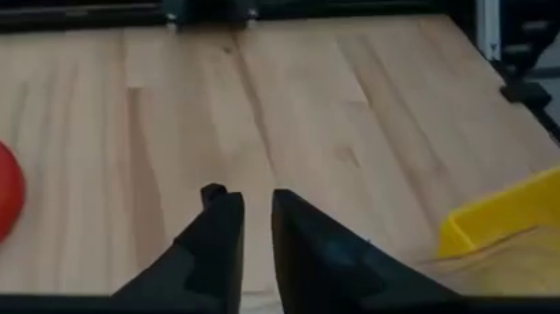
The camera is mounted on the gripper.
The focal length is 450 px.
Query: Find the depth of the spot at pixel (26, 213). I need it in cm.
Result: 38.2
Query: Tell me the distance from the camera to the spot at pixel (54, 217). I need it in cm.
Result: 38.4
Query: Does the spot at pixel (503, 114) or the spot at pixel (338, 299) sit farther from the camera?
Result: spot at pixel (503, 114)
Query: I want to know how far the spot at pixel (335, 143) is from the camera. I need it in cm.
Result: 50.0
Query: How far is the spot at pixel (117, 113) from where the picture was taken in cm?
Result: 48.1
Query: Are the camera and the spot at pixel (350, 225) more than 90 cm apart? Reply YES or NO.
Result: NO
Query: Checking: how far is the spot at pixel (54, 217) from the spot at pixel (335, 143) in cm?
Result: 29.7
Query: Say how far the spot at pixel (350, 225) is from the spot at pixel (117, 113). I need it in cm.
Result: 27.7
